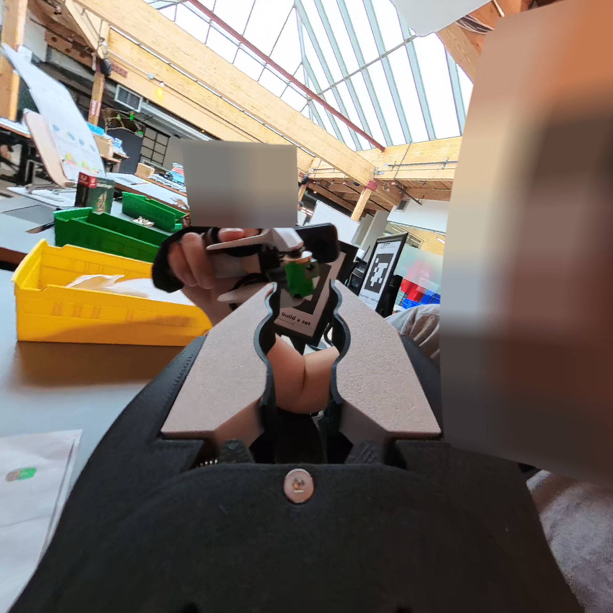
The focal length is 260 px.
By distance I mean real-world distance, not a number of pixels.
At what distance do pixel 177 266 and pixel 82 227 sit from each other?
624 millimetres

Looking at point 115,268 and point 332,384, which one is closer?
point 332,384

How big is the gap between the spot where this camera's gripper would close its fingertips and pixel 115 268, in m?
0.600

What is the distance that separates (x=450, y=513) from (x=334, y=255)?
275mm

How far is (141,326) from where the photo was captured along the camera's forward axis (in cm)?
47.0

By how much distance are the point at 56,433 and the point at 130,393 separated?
0.094 metres

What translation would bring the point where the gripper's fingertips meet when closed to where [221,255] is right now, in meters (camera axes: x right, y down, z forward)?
(-0.074, -0.030, 0.072)

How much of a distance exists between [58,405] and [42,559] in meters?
0.396

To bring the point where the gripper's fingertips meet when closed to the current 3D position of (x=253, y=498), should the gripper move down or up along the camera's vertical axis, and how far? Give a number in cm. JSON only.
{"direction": "down", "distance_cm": 5.1}

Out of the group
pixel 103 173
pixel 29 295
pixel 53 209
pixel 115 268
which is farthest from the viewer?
pixel 103 173

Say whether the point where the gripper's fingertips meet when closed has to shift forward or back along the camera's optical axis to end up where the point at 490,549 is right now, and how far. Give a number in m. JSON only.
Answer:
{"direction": "back", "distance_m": 0.111}

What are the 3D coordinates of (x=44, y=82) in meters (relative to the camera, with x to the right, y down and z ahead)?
(-1.025, -0.879, 1.008)

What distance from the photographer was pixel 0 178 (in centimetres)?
349.1

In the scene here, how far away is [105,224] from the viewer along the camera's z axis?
802 mm

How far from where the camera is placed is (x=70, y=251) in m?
0.520

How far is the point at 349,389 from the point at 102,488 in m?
0.060

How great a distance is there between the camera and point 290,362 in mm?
427

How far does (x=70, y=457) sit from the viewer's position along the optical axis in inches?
10.95

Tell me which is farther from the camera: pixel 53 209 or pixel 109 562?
pixel 53 209

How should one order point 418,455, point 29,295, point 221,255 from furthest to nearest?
1. point 29,295
2. point 221,255
3. point 418,455

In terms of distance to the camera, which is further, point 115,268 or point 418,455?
point 115,268

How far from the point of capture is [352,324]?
99mm

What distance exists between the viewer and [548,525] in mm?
247

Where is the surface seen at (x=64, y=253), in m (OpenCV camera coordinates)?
(-0.486, -0.107, 0.516)

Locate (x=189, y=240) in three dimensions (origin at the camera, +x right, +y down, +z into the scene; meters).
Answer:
(-0.097, -0.055, 0.214)

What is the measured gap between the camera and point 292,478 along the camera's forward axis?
0.171 feet

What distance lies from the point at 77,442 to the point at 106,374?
0.405 ft
